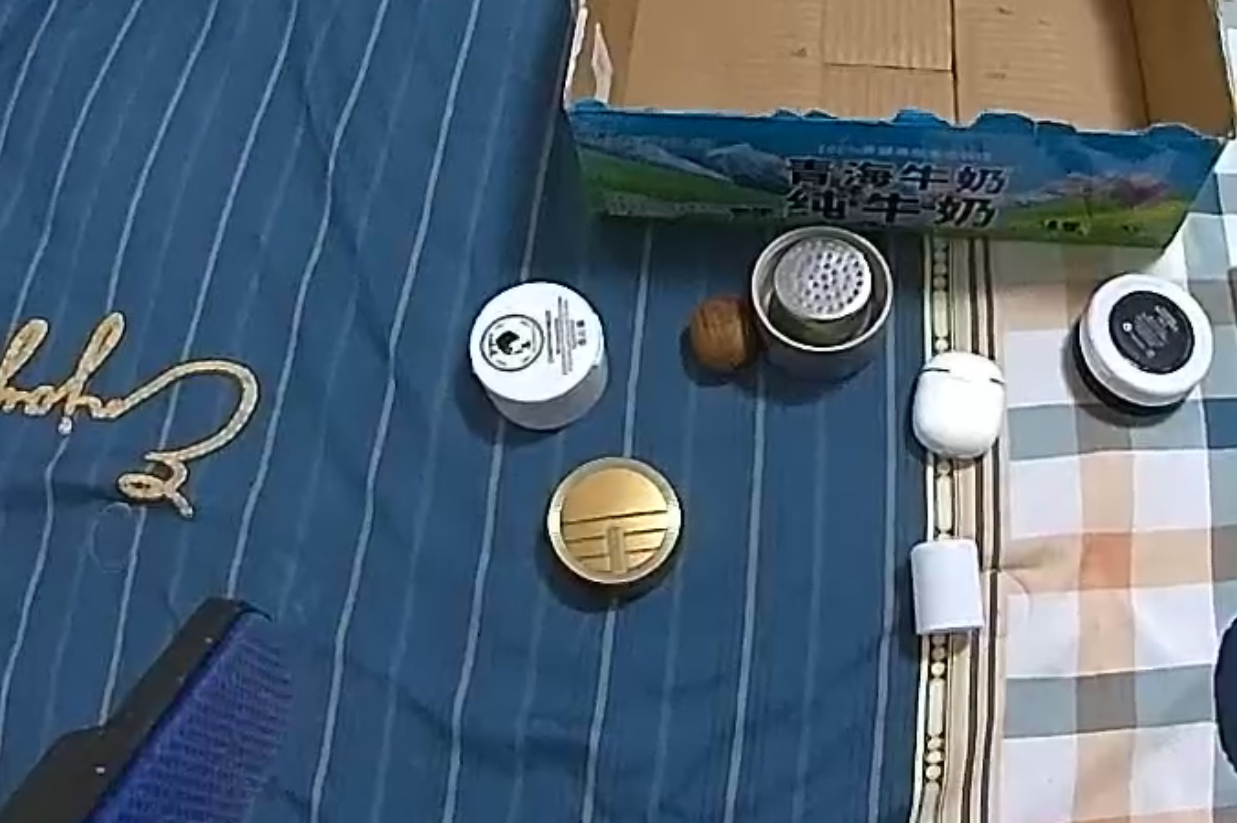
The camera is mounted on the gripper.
If x-coordinates increased from the right edge toward the left edge, would the white jar at [538, 357] have a lower x-coordinate than the metal cup?
Answer:
No.
A guess about which side of the black-lidded jar at [1142, 339] the white jar at [538, 357] is on turned out incorrect. Which side was guessed, left or right?
Answer:
Right.
